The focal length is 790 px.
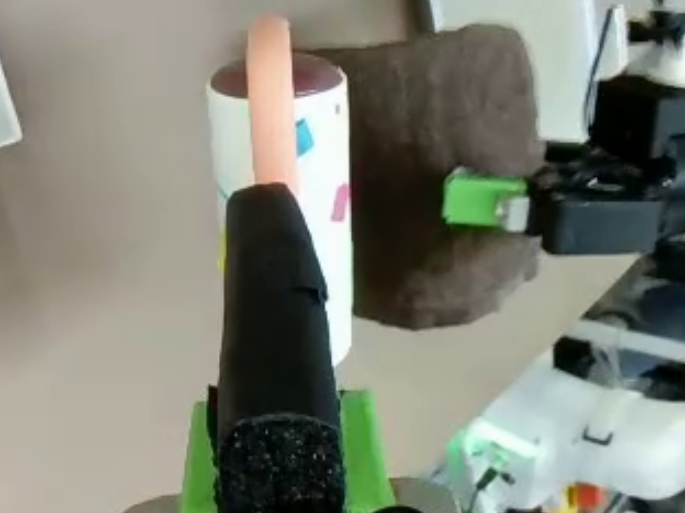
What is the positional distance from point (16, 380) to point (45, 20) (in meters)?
0.170

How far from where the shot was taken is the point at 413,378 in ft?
1.932

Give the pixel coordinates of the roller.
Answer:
(282, 141)

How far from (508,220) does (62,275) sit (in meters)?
0.211

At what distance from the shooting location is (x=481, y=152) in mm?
365

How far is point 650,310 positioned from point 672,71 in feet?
6.693

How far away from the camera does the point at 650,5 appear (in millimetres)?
392

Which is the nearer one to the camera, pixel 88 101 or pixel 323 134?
pixel 323 134

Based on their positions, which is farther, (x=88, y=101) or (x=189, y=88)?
(x=189, y=88)

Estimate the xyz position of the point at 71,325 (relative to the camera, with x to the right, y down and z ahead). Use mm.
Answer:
(-132, 34, 370)

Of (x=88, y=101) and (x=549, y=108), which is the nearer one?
(x=88, y=101)

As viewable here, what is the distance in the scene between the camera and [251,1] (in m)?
0.422

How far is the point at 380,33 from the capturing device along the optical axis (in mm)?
505

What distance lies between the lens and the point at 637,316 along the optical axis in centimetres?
231.0

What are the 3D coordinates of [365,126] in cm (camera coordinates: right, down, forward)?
(1.1, -6.2, 37.3)

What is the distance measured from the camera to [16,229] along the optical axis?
0.340 metres

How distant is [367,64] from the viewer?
0.361 meters

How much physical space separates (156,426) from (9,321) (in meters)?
0.110
